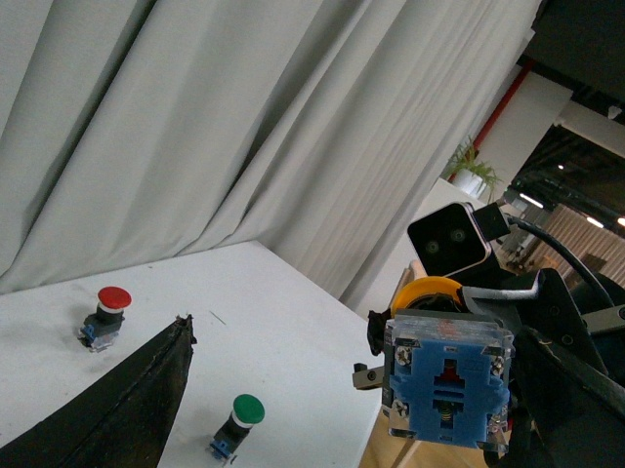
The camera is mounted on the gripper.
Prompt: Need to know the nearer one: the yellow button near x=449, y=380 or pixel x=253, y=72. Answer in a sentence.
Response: For the yellow button near x=449, y=380 versus pixel x=253, y=72, closer to the camera is the yellow button near x=449, y=380.

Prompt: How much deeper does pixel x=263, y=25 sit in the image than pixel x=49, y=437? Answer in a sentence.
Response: The distance from the camera to pixel x=263, y=25 minus the distance to pixel x=49, y=437 comes out to 0.467 metres.

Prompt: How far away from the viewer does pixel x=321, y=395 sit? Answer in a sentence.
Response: Looking through the camera, pixel x=321, y=395 is about 0.648 metres away.

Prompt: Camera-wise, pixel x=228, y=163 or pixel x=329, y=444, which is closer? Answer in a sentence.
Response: Looking at pixel x=228, y=163 and pixel x=329, y=444, the camera sits closer to pixel x=329, y=444.

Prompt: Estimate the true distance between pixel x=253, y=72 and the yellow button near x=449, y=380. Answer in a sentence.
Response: A straight line from pixel x=253, y=72 to the yellow button near x=449, y=380 would be 0.565 metres long.

